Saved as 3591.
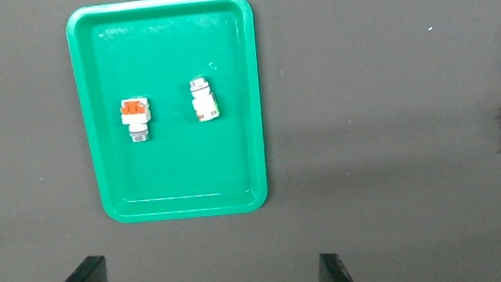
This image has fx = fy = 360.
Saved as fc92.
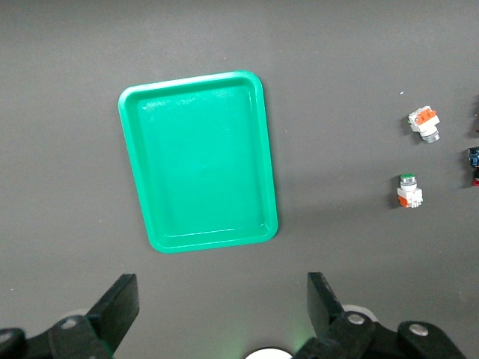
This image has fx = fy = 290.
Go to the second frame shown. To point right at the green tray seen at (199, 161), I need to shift 7.4cm left and 6.8cm up.
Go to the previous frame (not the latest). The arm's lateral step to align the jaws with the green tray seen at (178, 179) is 8.6cm left.
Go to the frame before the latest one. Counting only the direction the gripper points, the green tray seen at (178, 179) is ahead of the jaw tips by 42.9cm.
